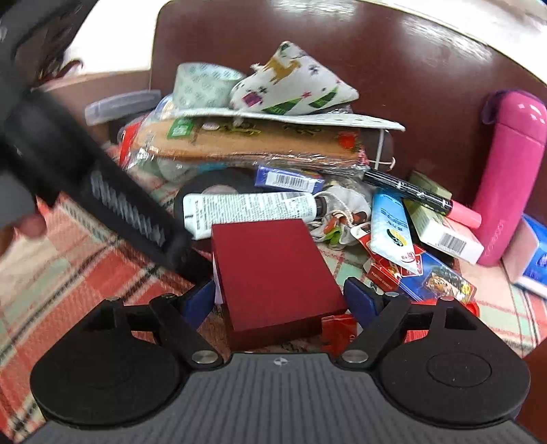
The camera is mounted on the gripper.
What distance is pixel (362, 310) from the camera at? -> 101 millimetres.
checking depth order, the white tube at (246, 208) or the black tape roll at (219, 181) nearer the camera? -> The white tube.
Need to know the nearer one: the dark red box at (270, 273) or the grey plastic container at (120, 102). -> The dark red box.
What's the distance from my viewpoint to the printed cloth pouch at (294, 85)? -> 209 millimetres.
Would you say pixel (234, 107) lies more than 550 millimetres from where the camera is? -> No.
